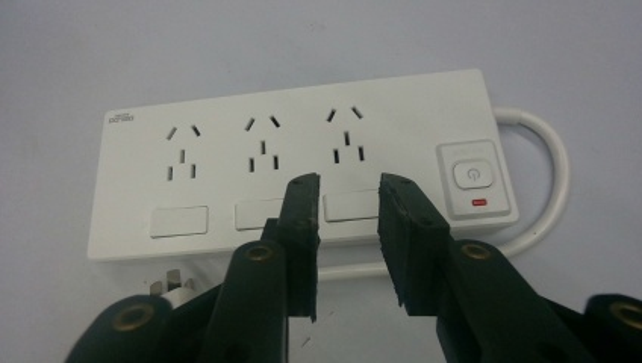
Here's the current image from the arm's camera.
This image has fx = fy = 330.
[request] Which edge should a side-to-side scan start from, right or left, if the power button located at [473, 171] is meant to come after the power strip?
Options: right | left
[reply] left
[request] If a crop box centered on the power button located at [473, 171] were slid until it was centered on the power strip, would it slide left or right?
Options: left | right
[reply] left
